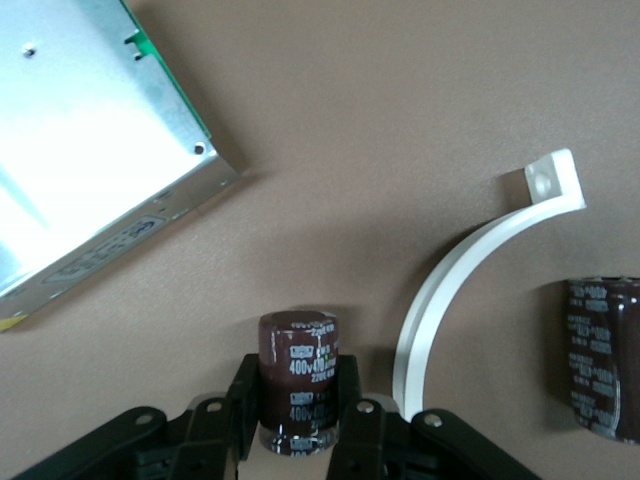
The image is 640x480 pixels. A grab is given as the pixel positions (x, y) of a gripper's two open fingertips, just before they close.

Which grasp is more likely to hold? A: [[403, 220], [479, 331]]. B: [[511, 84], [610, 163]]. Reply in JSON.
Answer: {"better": "A", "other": "misses"}

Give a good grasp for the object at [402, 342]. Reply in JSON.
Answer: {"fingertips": [[422, 242], [477, 288]]}

